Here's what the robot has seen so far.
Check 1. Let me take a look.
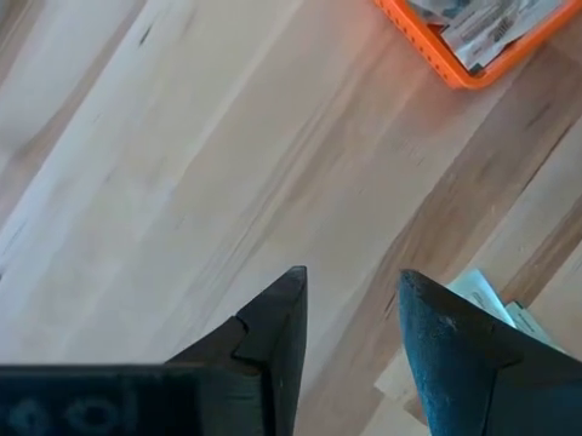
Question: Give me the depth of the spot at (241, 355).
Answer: 0.062 m.

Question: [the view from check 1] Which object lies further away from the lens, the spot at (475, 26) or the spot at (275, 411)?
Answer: The spot at (475, 26).

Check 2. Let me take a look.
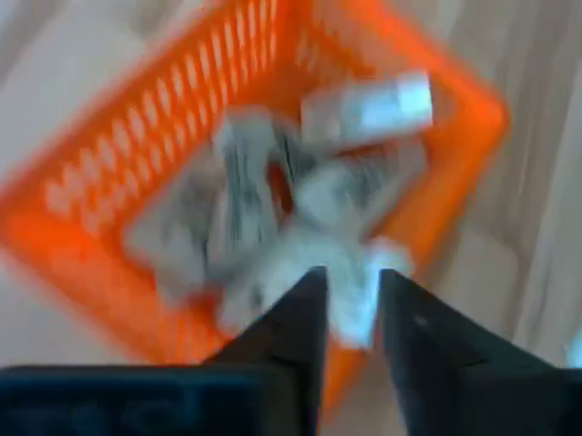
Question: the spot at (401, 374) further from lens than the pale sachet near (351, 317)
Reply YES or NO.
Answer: NO.

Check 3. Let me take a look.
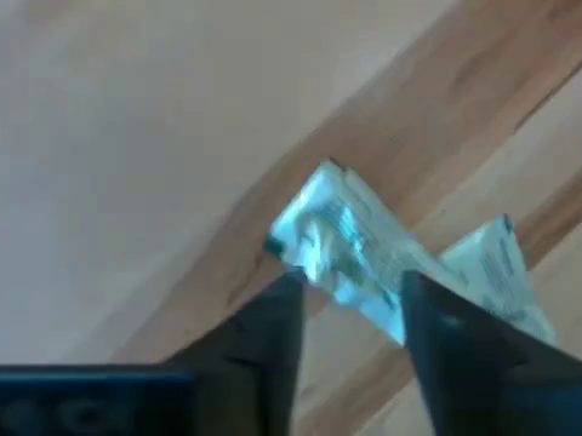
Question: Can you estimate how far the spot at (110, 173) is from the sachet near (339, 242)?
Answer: 0.067 m.

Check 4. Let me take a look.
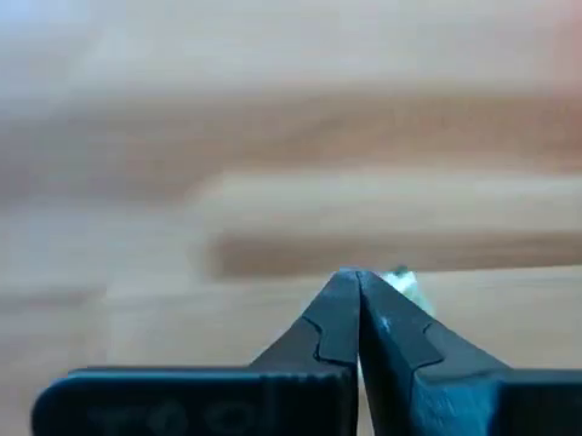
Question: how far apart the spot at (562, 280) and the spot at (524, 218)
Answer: 0.031 m.

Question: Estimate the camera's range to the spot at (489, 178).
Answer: 0.155 m.

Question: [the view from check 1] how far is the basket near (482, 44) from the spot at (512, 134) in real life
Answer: 0.057 m.

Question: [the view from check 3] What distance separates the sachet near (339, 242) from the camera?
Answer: 0.118 m.

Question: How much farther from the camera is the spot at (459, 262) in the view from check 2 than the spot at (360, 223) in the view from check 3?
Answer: 0.080 m.

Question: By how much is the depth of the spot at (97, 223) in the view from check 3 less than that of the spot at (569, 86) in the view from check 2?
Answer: 0.124 m.

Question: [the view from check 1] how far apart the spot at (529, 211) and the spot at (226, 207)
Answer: 0.185 m.

